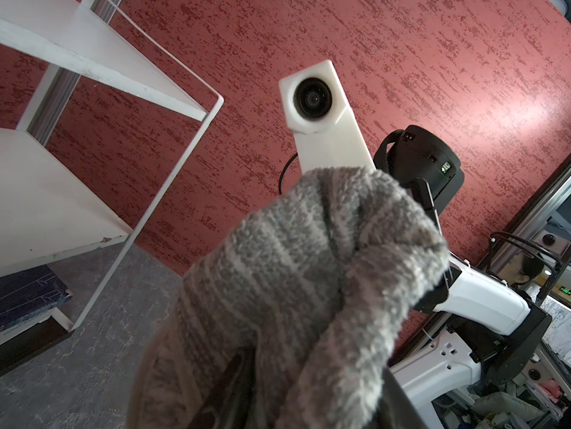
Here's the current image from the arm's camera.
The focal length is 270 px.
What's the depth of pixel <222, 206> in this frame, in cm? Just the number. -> 67.8
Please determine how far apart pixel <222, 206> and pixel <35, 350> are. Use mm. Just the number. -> 389
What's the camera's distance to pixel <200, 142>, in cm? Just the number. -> 64.6
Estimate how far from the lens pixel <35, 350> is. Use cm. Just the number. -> 36.7
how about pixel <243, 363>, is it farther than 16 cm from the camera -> No
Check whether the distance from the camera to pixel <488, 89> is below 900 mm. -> Yes
